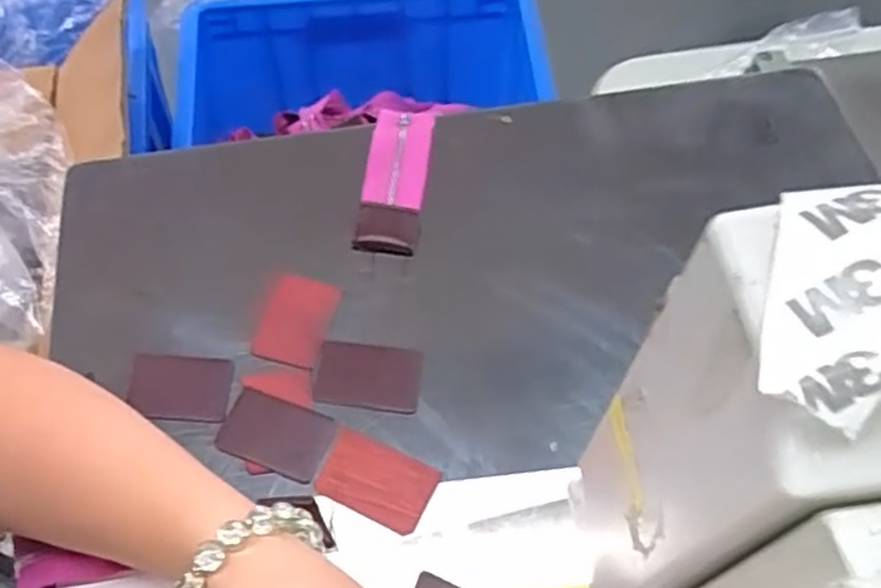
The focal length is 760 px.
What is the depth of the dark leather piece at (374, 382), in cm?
38.7
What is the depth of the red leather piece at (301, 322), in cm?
40.5
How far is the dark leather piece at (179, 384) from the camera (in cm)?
39.2
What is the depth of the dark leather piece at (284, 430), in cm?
37.2
